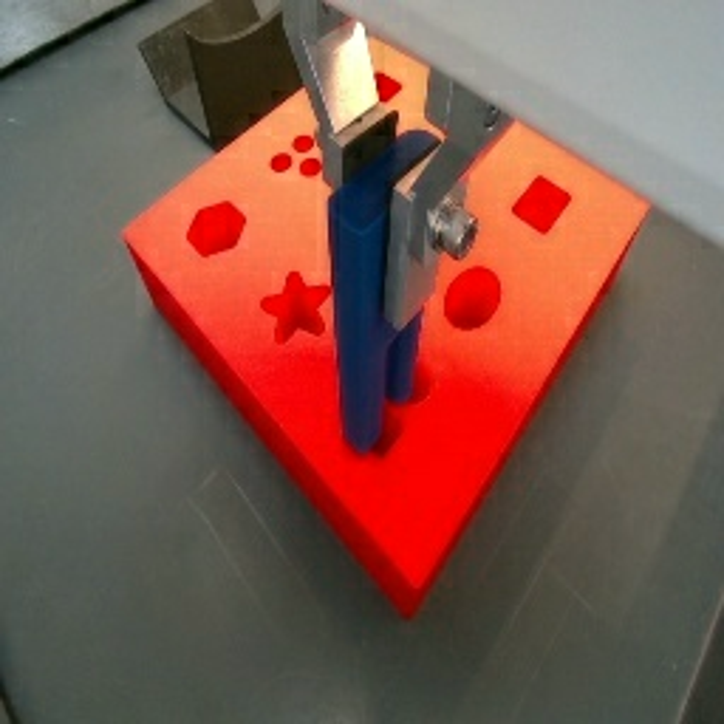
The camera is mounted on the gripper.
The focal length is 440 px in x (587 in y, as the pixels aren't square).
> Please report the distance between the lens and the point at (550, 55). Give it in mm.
65
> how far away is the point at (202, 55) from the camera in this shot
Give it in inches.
12.9
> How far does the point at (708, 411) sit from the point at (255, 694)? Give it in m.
0.278
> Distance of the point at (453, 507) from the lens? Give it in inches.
7.4
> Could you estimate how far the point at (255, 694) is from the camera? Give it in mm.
203
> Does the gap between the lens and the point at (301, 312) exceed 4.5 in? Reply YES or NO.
YES
